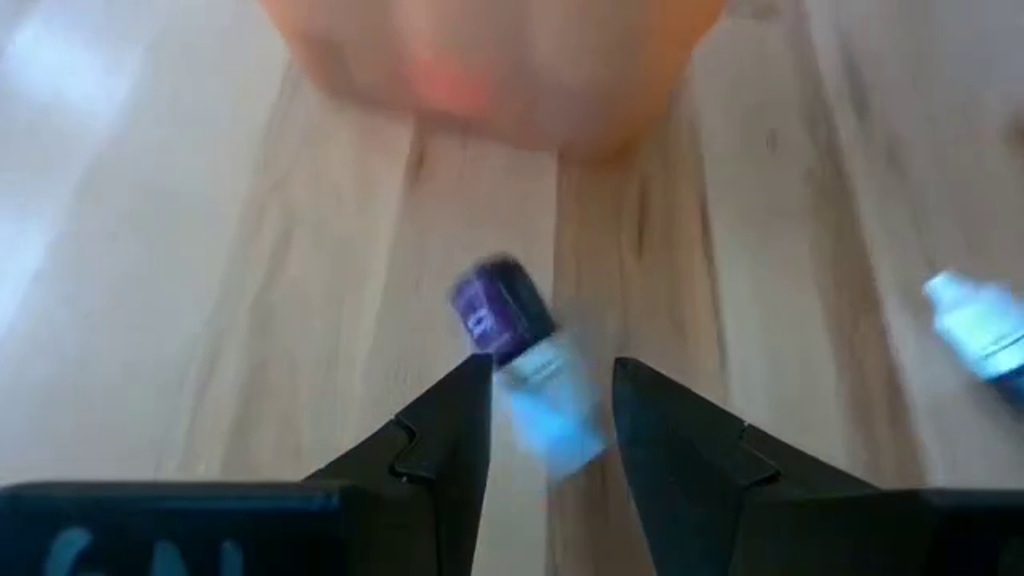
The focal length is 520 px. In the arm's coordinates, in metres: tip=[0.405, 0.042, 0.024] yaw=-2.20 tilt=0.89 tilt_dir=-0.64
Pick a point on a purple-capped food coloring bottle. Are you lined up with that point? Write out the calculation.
Purple-capped food coloring bottle: at (520, 352)
Where the gripper would land, going straight down: (561, 391)
Offset right in the picture ~ -0.009 m
Offset up in the picture ~ 0.007 m
Picture right, in the arm's axes = (cos(yaw), sin(yaw)) = (cos(-2.20), sin(-2.20)) = (-0.589, -0.808)
Picture up, in the arm's axes = (-sin(yaw), cos(yaw)) = (0.808, -0.589)
Move = offset right * picture right + offset up * picture up = -0.009 * (-0.589, -0.808) + 0.007 * (0.808, -0.589) = (0.011, 0.003) m
Target = tip + move = (0.405, 0.042) + (0.011, 0.003) = (0.416, 0.045) m
Distance to move = sqrt(0.011**2 + 0.003**2) = 0.011 m
Lined up (within 0.02 m)? 0.011 < 0.02, so yes
